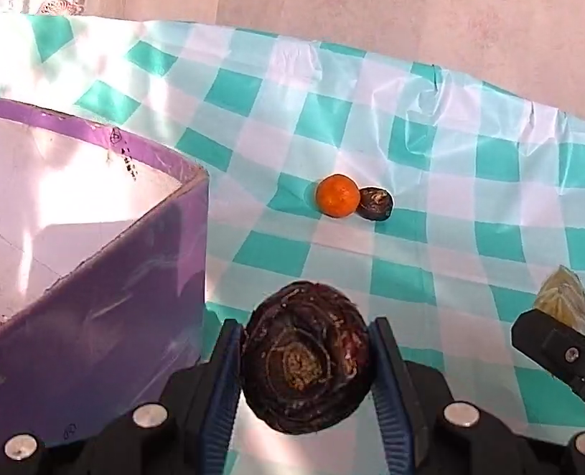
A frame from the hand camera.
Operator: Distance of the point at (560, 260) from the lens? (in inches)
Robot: 16.7 in
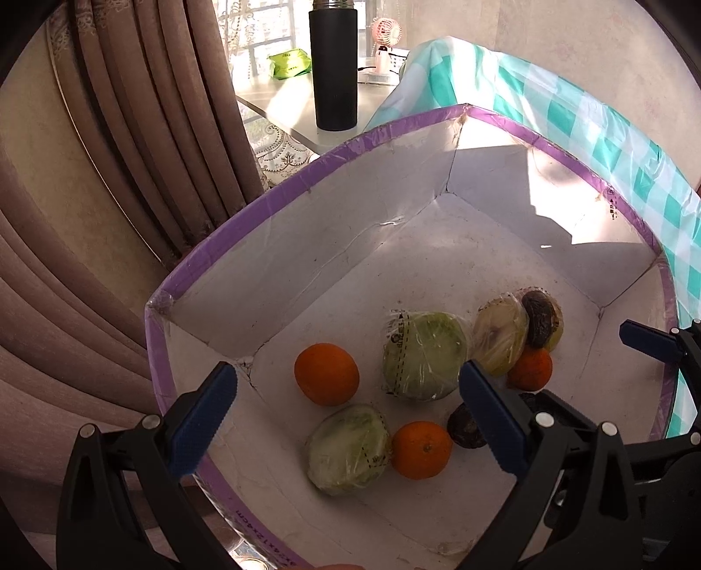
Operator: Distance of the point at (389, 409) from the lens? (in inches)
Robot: 7.2 in
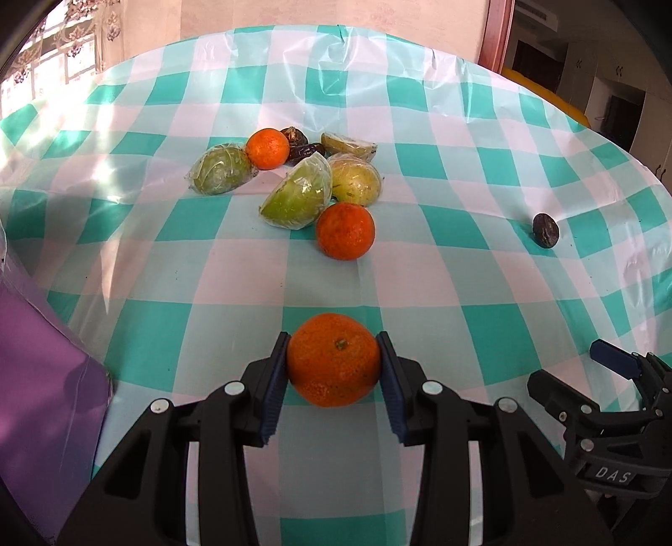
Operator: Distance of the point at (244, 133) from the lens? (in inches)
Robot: 10.4 in
